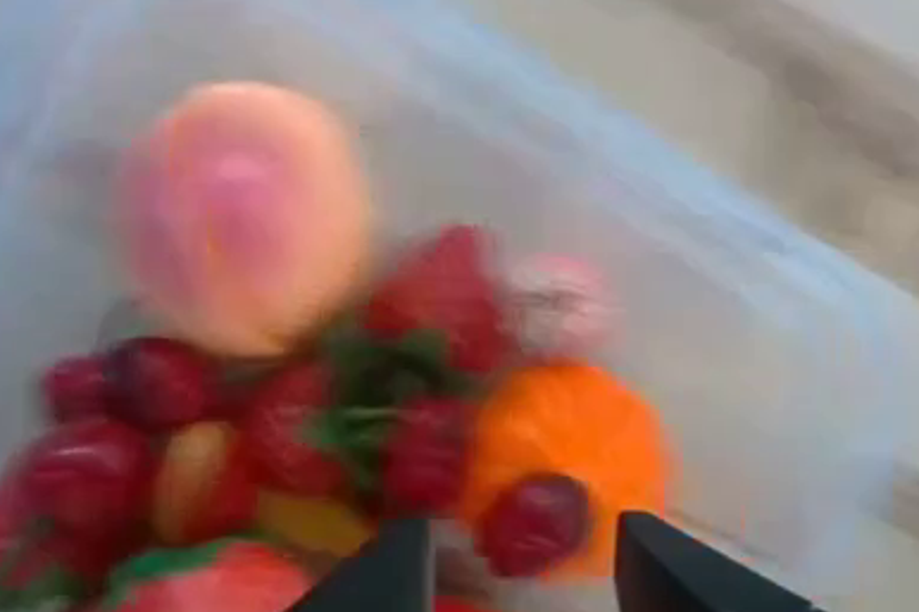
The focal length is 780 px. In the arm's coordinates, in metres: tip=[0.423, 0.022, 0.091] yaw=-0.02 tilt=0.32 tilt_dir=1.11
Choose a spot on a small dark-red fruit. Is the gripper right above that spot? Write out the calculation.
Small dark-red fruit: pixel (532, 522)
Where the gripper would land: (481, 478)
Offset right in the picture ≈ 0.011 m
Offset up in the picture ≈ -0.010 m
Picture right, in the arm's axes = (cos(yaw), sin(yaw)) = (cos(-0.02), sin(-0.02)) = (1.000, -0.020)
Picture up, in the arm's axes = (-sin(yaw), cos(yaw)) = (0.020, 1.000)
Move = offset right · picture right + offset up · picture up = 0.011 · (1.000, -0.020) + (-0.010) · (0.020, 1.000) = (0.011, -0.010) m
New position = tip + move = (0.423, 0.022) + (0.011, -0.010) = (0.434, 0.012) m
Length of the move = √(0.011² + (-0.010)²) = 0.015 m
Lined up (within 0.02 m)? 0.015 < 0.02, so yes
